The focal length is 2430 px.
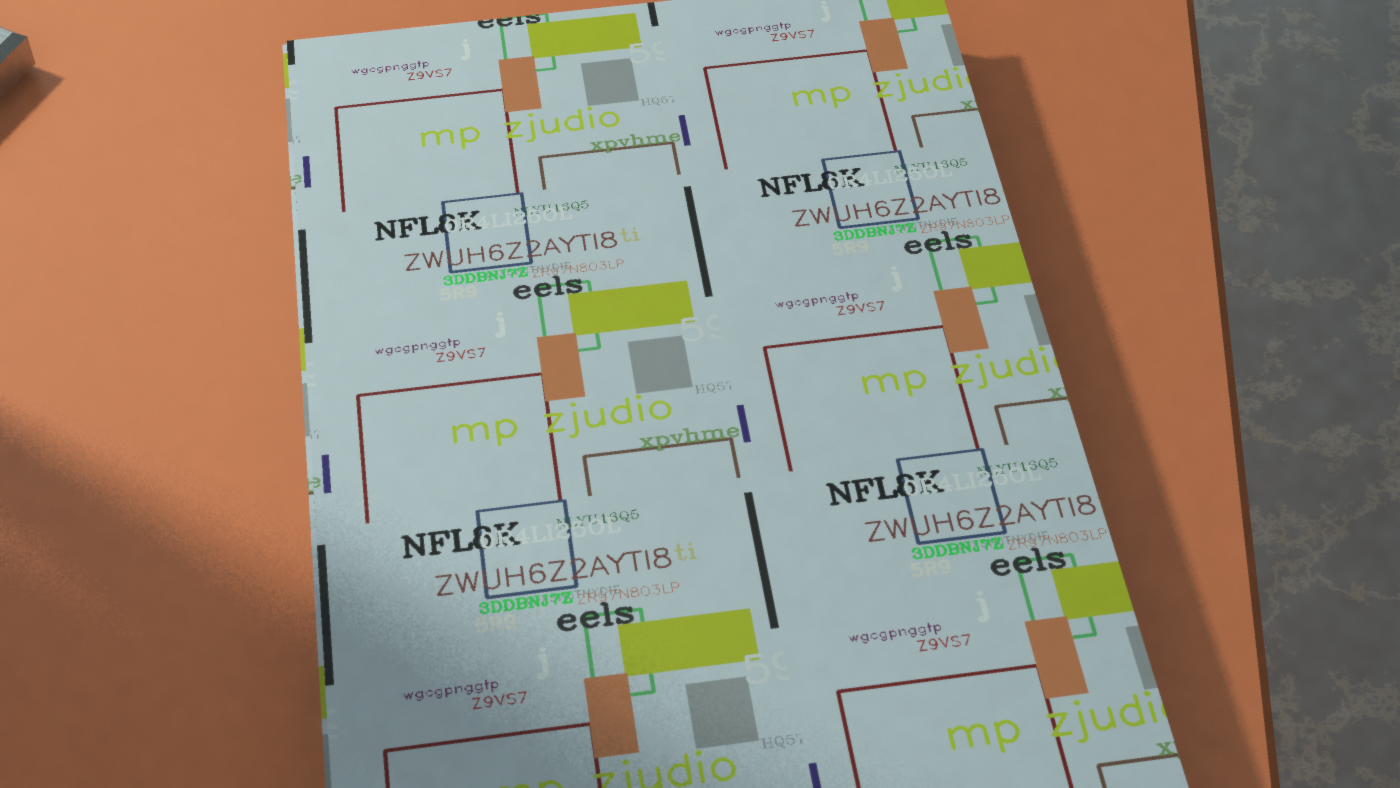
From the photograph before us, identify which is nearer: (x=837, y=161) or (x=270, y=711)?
(x=270, y=711)

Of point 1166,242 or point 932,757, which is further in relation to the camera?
point 1166,242

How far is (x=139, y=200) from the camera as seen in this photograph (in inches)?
20.03

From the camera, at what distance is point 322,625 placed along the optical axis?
419 millimetres

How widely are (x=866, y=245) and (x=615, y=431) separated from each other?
66 mm

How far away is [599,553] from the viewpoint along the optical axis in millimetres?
428

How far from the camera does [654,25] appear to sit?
0.512 metres

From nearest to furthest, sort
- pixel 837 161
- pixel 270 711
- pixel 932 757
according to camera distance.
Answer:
1. pixel 932 757
2. pixel 270 711
3. pixel 837 161

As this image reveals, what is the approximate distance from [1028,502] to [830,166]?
3.52 inches

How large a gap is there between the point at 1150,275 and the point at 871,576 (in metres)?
0.108

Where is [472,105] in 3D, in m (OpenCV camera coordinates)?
(-0.047, -0.059, 0.498)

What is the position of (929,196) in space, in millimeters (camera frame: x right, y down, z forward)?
(45, -39, 481)

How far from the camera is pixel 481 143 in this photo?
49.1 cm

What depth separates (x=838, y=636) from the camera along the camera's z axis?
41.7 cm

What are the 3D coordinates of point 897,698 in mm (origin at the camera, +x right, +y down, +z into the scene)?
(33, 51, 409)

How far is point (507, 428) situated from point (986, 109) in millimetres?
142

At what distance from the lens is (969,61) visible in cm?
53.3

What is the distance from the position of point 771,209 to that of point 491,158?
0.190ft

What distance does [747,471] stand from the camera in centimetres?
43.9

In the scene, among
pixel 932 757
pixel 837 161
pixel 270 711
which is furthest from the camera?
pixel 837 161

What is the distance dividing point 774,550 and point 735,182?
0.293 feet

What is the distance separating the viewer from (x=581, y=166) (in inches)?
19.17
